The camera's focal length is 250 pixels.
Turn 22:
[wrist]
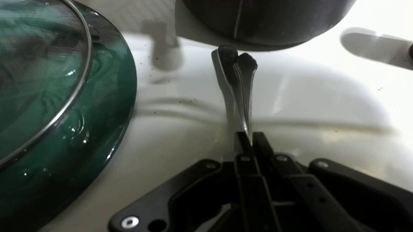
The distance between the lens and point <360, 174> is 112 mm.
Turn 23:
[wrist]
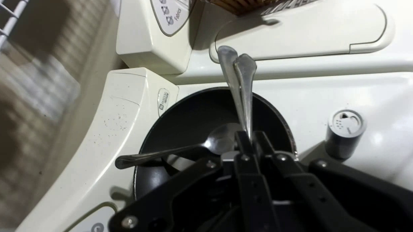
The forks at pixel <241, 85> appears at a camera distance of 186 mm.
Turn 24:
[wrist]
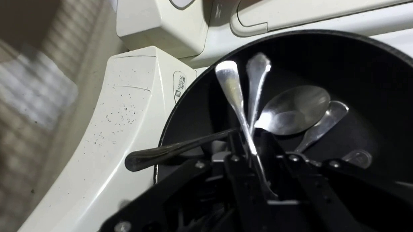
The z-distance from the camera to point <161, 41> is 422 mm.
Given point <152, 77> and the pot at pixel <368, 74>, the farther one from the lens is point <152, 77>.
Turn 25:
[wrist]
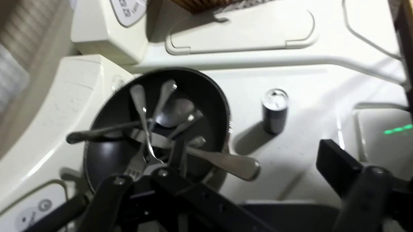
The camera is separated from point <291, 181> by 378 mm.
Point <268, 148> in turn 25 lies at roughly 411 mm from the camera.
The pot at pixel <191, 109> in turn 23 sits 335 mm from the camera.
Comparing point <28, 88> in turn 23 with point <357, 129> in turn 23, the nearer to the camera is point <357, 129> in turn 23.
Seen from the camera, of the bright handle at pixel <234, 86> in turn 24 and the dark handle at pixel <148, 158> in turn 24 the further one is the dark handle.
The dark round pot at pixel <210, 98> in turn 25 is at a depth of 327 mm.
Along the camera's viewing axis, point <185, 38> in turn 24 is 419 mm out.
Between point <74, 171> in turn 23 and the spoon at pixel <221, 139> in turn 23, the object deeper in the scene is point <74, 171> in turn 23.
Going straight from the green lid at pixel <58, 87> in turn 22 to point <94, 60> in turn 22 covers 34 mm.
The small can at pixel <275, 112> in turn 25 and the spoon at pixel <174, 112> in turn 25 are 142 mm apart.
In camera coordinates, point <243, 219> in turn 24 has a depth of 76 mm.
